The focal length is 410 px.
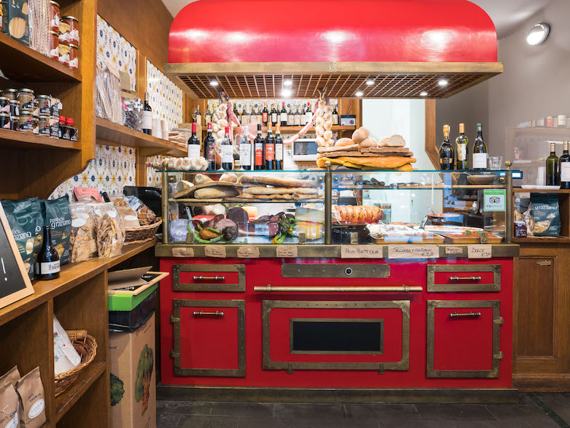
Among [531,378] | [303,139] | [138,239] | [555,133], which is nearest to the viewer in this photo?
[138,239]

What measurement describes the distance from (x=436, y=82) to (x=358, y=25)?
833mm

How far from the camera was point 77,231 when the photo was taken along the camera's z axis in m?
1.99

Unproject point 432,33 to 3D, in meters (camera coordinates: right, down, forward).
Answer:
(1.04, -1.28, 2.89)

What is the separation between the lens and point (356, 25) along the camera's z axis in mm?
2883

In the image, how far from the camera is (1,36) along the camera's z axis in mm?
1310

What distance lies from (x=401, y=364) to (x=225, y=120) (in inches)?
82.1

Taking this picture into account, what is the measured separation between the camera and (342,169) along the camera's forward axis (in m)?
2.75

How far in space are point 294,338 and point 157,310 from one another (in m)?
0.99

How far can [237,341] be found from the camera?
2.83m

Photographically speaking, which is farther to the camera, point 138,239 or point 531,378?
point 531,378

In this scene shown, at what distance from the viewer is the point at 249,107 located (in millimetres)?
5584

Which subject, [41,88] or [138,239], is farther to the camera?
[138,239]

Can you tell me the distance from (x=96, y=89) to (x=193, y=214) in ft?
3.29

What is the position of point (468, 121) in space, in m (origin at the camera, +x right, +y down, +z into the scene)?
(2.88, -1.46, 6.53)

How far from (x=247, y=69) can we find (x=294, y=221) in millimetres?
1122

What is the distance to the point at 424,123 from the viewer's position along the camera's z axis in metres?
5.71

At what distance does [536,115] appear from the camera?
194 inches

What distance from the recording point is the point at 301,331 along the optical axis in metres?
2.84

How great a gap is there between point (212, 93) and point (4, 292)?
247 centimetres

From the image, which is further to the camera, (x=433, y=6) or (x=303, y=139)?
(x=303, y=139)

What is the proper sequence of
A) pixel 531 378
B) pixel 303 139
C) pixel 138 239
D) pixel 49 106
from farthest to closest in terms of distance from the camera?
pixel 303 139, pixel 531 378, pixel 138 239, pixel 49 106

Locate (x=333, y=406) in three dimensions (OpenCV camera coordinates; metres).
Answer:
(0.31, 1.27, 2.85)
